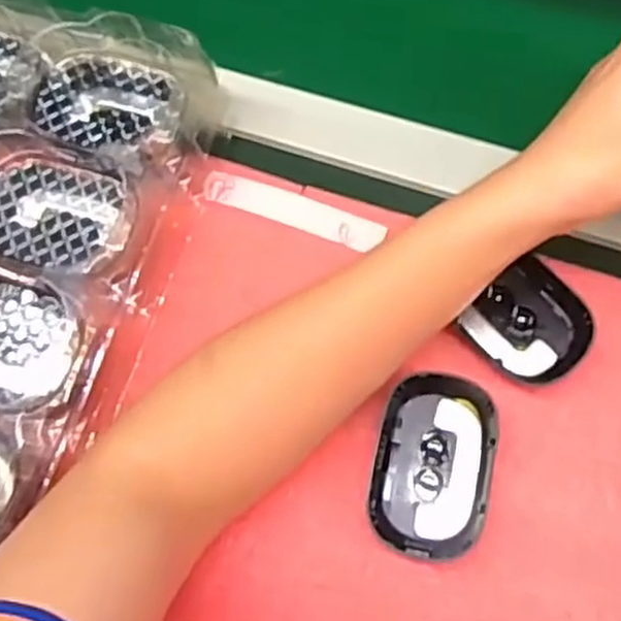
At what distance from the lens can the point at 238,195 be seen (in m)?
0.470

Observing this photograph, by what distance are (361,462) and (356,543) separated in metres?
0.039

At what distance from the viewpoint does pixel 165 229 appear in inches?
17.06

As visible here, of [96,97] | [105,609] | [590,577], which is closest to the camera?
[105,609]

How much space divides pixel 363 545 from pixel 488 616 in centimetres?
6.8

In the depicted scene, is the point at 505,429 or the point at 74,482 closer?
the point at 74,482

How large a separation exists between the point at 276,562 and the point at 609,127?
10.50 inches

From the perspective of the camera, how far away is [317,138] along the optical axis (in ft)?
1.597

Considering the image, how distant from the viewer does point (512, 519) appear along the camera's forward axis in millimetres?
399

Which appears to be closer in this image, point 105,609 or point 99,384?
point 105,609

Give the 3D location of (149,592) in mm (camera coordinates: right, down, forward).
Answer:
(-65, 114, 337)

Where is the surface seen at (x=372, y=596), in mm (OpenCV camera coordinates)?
(31, 139, 398)

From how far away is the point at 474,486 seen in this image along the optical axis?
40.0 cm

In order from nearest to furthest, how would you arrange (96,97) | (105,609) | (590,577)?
1. (105,609)
2. (590,577)
3. (96,97)

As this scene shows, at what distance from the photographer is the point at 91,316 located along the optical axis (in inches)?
15.81

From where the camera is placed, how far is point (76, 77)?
0.454 meters

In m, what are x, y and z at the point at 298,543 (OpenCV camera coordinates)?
(-0.005, 0.116, 0.411)

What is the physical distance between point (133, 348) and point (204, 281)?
0.190 ft

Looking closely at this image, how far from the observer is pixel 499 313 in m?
0.421

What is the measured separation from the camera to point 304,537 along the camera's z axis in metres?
0.411

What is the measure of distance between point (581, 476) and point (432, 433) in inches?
3.06

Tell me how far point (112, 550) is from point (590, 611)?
0.226 m

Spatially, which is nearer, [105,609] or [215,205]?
[105,609]
